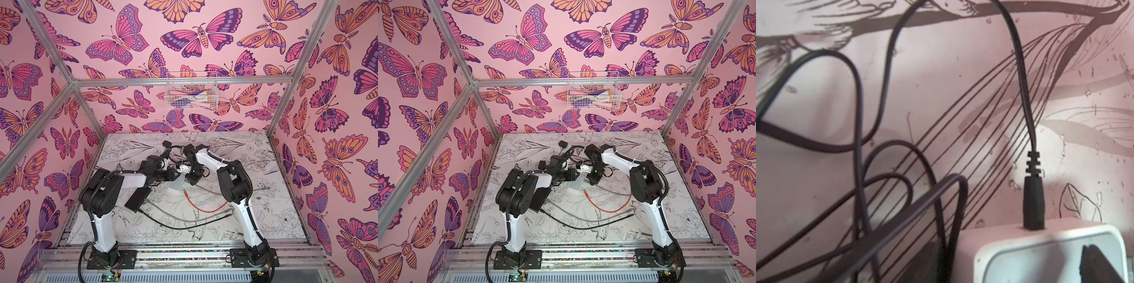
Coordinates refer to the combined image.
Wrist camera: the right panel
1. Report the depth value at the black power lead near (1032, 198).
0.109 m, roughly.
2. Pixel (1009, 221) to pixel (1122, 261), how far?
About 0.045 m.
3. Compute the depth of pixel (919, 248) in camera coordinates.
Somewhere near 0.106 m.
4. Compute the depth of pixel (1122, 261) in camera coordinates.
It's roughly 0.105 m from the lens.
